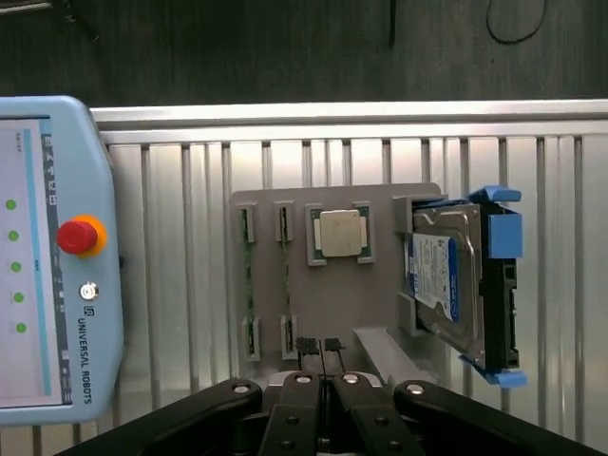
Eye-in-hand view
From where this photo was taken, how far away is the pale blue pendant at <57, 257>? Estimated at 33.2 cm.
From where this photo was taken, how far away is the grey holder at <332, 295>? Estimated at 36.8 cm.
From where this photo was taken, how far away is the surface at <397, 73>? Estimated at 123.3 cm.
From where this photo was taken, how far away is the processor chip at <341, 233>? Estimated at 35.4 cm.
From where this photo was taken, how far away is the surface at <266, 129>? Estimated at 37.2 cm.
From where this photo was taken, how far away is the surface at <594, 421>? Estimated at 39.0 cm.
